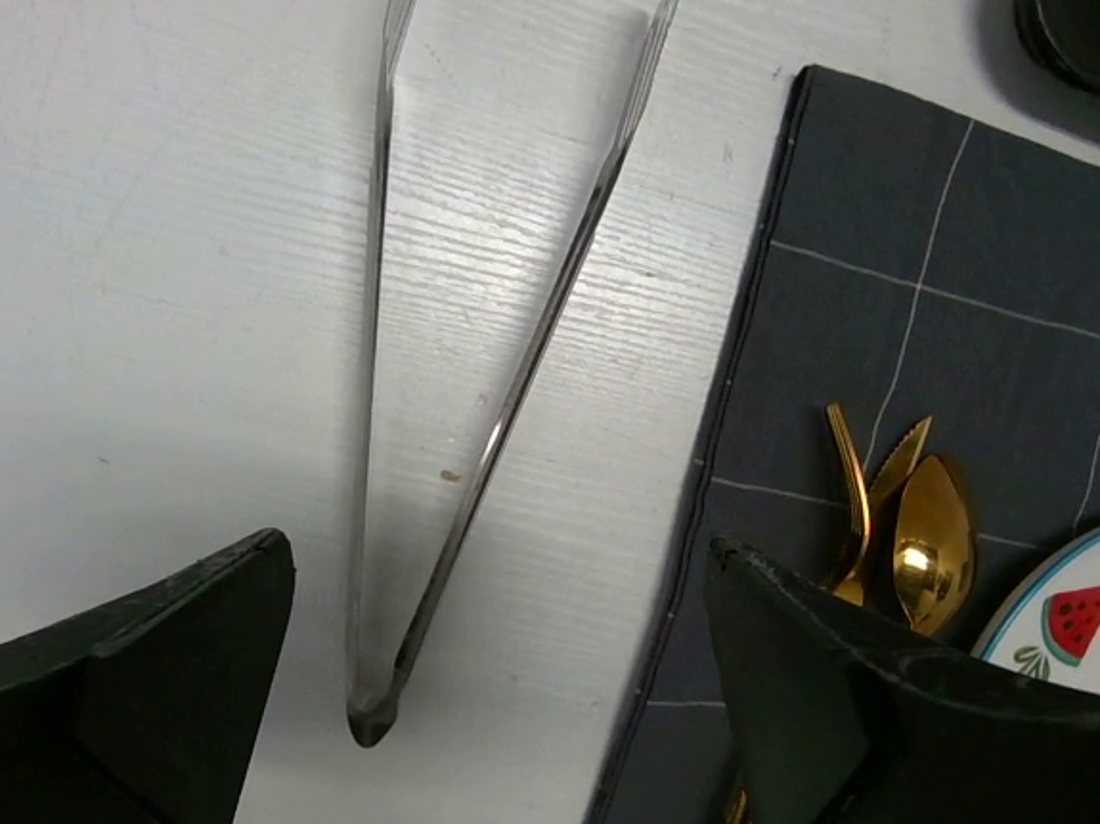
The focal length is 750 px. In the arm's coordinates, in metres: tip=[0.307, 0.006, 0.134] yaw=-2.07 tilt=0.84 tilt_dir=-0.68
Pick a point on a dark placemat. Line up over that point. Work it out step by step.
Dark placemat: at (947, 268)
Where the gripper would land: (446, 491)
Gap right in the picture ≈ 0.189 m
Gap up in the picture ≈ 0.083 m
Picture right, in the arm's axes = (cos(yaw), sin(yaw)) = (cos(-2.07), sin(-2.07)) = (-0.479, -0.878)
Picture up, in the arm's axes = (-sin(yaw), cos(yaw)) = (0.878, -0.479)
Move = gap right × picture right + gap up × picture up = 0.189 × (-0.479, -0.878) + 0.083 × (0.878, -0.479) = (-0.018, -0.206) m
New position = tip + move = (0.307, 0.006) + (-0.018, -0.206) = (0.289, -0.200) m
Length of the move = √((-0.018)² + (-0.206)²) = 0.207 m
Lined up before the move (within 0.02 m)? 0.207 ≥ 0.02, so no
